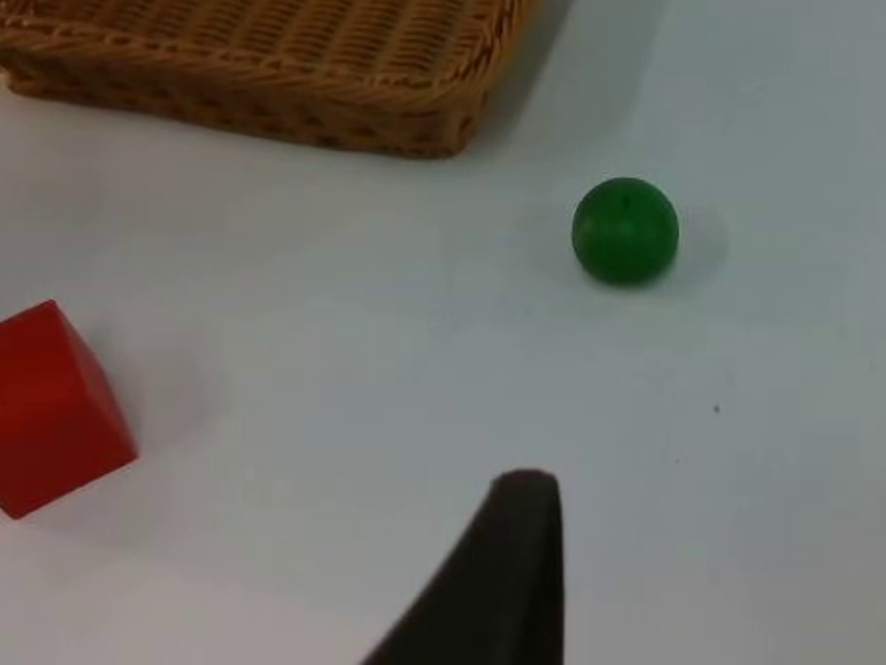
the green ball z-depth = 45.5 centimeters
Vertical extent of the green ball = 3.7 centimeters
